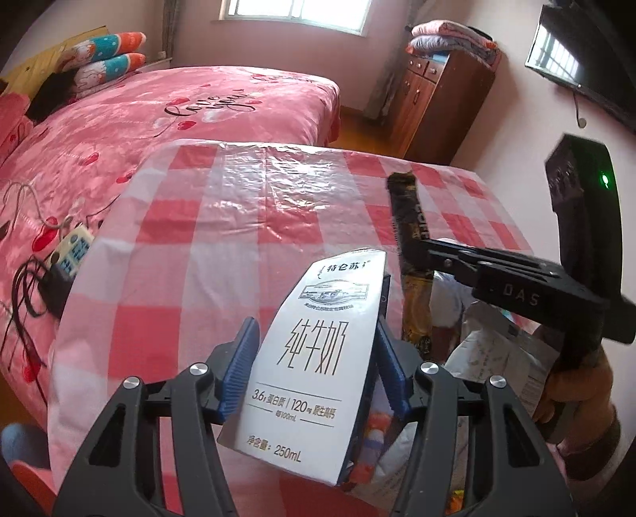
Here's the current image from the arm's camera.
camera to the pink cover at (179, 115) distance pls 20.3 in
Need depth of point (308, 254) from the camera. 7.8 in
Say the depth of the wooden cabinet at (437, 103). 40.2 in
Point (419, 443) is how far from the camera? 1.7 in
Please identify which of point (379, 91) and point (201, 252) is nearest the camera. Point (201, 252)
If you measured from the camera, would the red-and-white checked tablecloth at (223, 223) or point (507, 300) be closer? Point (507, 300)
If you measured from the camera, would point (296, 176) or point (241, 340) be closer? Point (241, 340)
